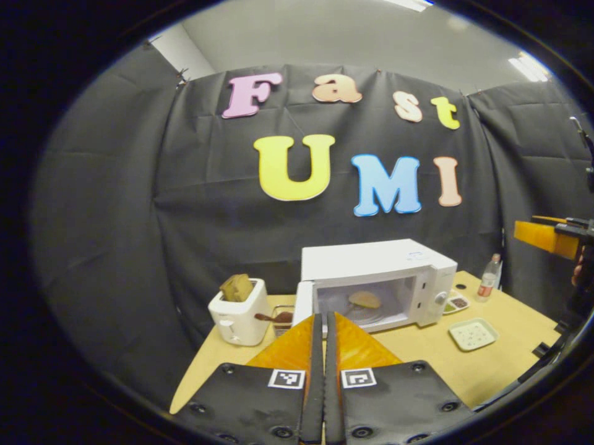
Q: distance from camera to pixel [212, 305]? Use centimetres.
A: About 48.0 centimetres
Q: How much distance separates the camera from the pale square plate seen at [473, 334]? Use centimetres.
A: About 33.6 centimetres
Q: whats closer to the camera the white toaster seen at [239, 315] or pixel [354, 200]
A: The white toaster seen at [239, 315]
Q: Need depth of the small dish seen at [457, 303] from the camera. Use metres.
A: About 0.508 metres
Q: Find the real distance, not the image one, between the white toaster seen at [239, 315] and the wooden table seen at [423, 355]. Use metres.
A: About 0.531 metres
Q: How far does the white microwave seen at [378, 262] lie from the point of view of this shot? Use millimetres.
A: About 497 millimetres
